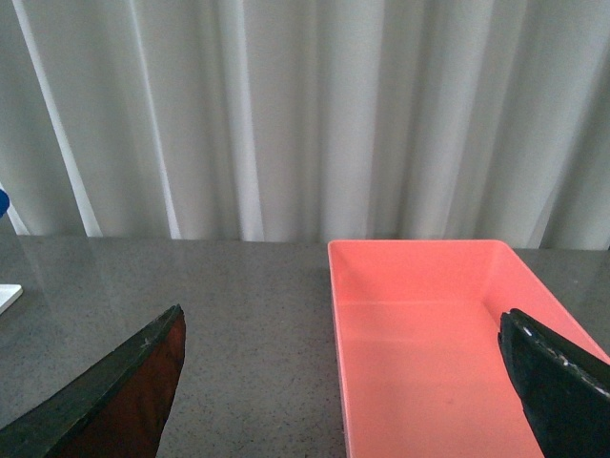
What depth would a depth sensor at the camera report for the empty bin seen at x=438, y=344? Report lengths in centimetres.
48.4
If I drew a straight line from pixel x=270, y=128 to the empty bin seen at x=438, y=344, how long would it be? Report lengths in centimetres.
40.9
What is the true 3D distance from pixel x=566, y=227 to pixel x=209, y=298? Report lengths in centimetres.
64.5
Say the depth of pixel x=280, y=111. Report lengths in centimetres.
60.8
